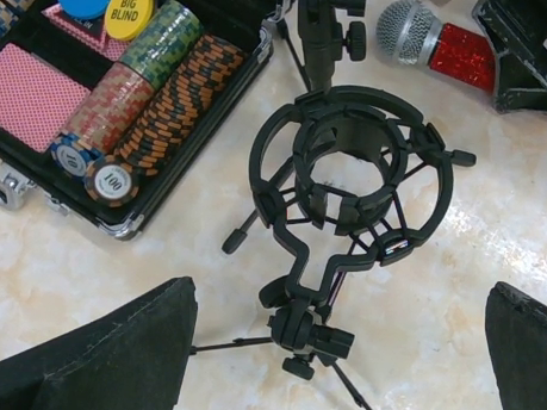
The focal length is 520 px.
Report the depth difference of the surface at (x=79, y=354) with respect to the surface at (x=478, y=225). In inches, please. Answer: -12.0 inches
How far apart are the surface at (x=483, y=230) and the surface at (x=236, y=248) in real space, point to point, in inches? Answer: 7.9 inches
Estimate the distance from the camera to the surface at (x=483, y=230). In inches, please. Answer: 15.7 inches
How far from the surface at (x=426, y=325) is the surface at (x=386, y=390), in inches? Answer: 2.3 inches
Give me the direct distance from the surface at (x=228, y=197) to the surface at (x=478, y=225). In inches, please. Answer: 8.1 inches
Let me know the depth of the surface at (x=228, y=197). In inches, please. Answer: 17.2 inches
